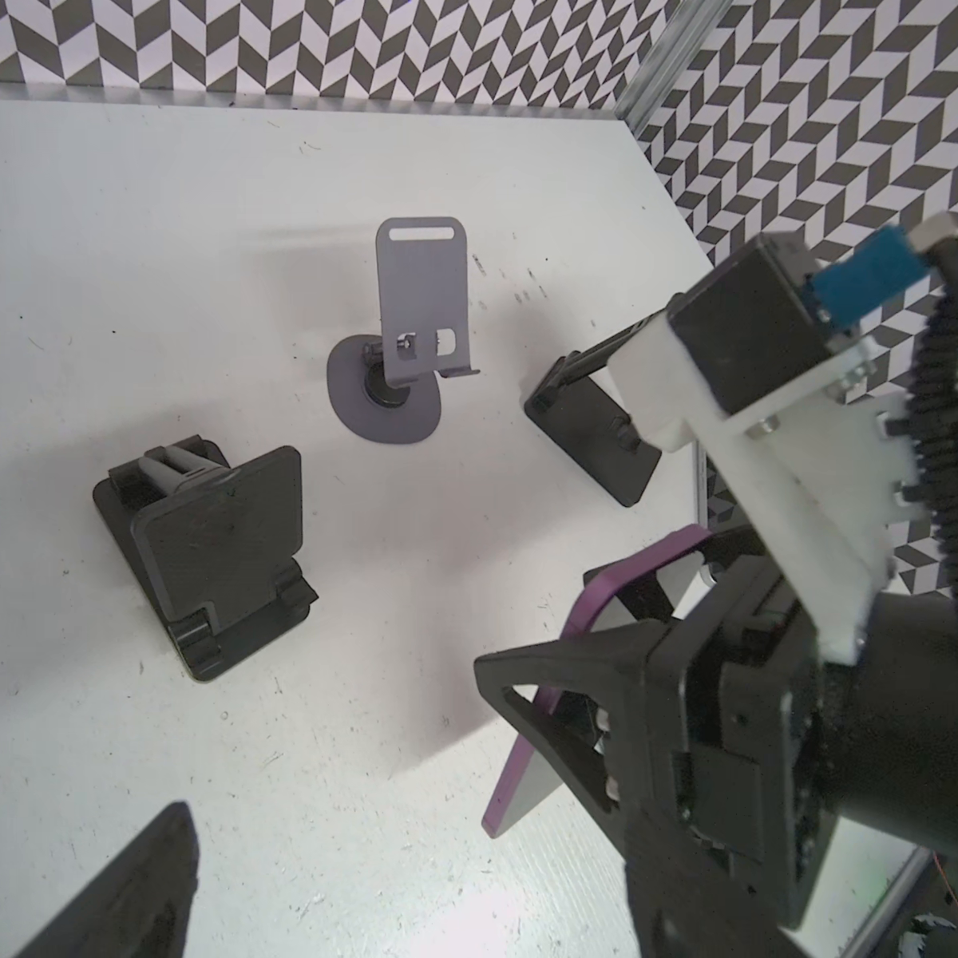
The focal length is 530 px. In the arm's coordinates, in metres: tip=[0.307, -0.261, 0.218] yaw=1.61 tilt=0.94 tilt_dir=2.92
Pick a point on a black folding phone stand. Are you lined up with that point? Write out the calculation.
Black folding phone stand: at (201, 520)
Going straight down, the gripper lands at: (262, 806)
Error right in the image ≈ -0.043 m
Error up in the image ≈ 0.095 m
Image right, in the arm's axes = (cos(yaw), sin(yaw)) = (cos(1.61), sin(1.61)) = (-0.039, 0.999)
Image up, in the arm's axes = (-sin(yaw), cos(yaw)) = (-0.999, -0.039)
Move = error right · image right + error up · image up = -0.043 · (-0.039, 0.999) + 0.095 · (-0.999, -0.039) = (-0.093, -0.047) m
Target = tip + move = (0.307, -0.261) + (-0.093, -0.047) = (0.214, -0.308) m
Distance to move = √((-0.093)² + (-0.047)²) = 0.104 m
Lined up (within 0.02 m)? 0.104 ≥ 0.02, so no
